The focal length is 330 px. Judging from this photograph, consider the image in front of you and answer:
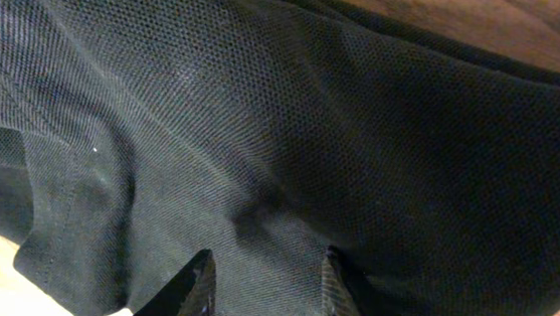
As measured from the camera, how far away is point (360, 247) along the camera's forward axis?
0.330ft

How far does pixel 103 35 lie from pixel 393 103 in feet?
0.270

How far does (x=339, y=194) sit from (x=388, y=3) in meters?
0.058

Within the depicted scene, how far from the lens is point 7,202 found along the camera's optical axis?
162 millimetres

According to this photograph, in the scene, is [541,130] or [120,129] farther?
[120,129]

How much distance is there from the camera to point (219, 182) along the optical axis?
110 mm

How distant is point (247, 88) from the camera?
8.5cm

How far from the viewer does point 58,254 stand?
0.152 metres

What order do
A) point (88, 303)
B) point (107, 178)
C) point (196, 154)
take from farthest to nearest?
point (88, 303)
point (107, 178)
point (196, 154)

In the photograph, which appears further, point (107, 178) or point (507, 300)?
point (107, 178)

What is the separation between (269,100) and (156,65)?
33mm

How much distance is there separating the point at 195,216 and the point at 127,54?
0.205ft

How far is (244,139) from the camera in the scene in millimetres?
92

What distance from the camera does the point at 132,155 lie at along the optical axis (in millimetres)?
124

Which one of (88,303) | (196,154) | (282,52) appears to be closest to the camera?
(282,52)

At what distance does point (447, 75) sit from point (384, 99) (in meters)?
0.017

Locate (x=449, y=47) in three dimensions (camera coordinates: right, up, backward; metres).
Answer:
(0.046, 0.030, -0.090)

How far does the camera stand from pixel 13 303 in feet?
0.626

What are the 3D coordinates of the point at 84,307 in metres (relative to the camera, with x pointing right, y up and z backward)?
(-0.095, -0.073, -0.155)

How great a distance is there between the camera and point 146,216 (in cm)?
13.6

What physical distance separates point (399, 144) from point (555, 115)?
37 mm

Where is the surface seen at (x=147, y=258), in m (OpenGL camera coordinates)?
(-0.060, -0.045, -0.146)

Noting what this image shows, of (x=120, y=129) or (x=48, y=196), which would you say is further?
(x=48, y=196)
